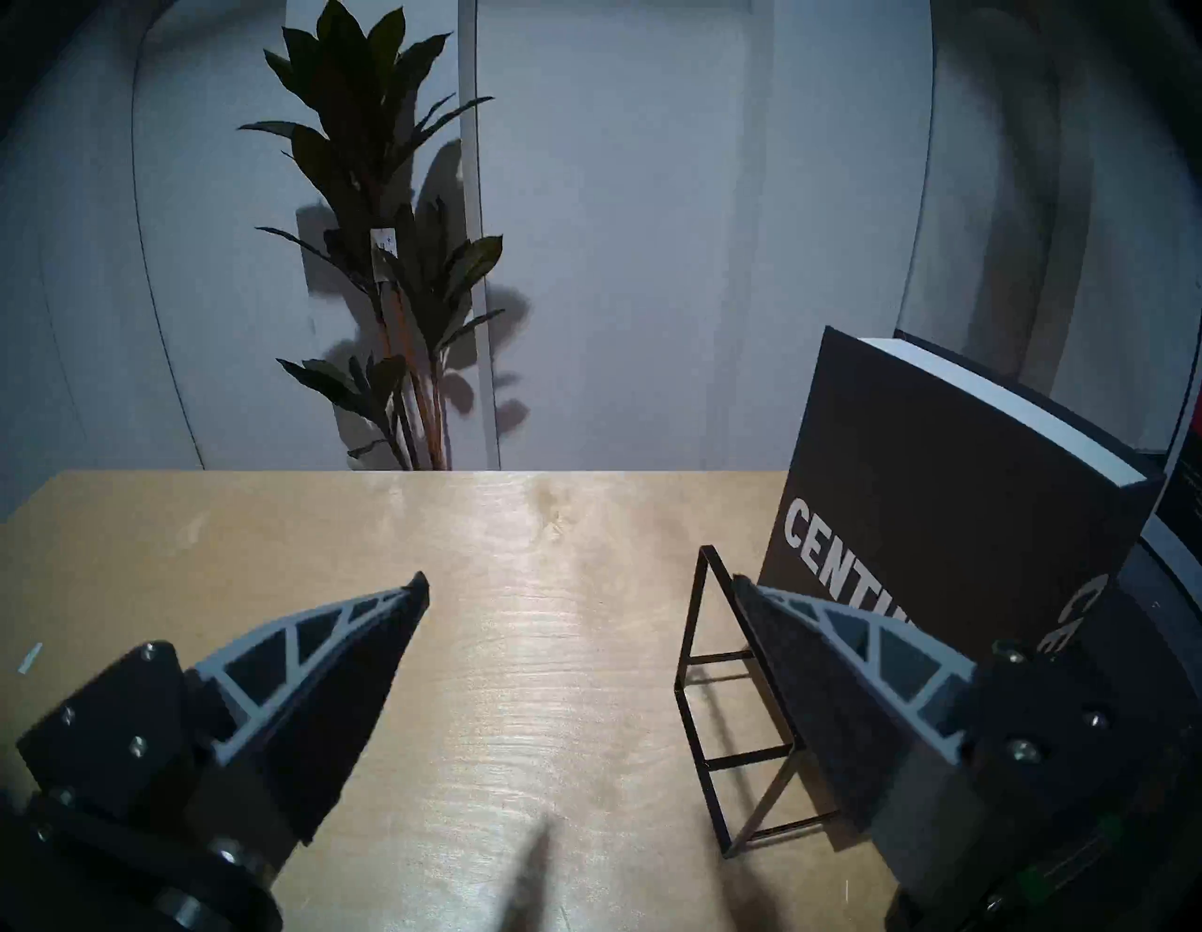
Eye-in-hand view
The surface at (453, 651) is 0.0 centimeters above the table.
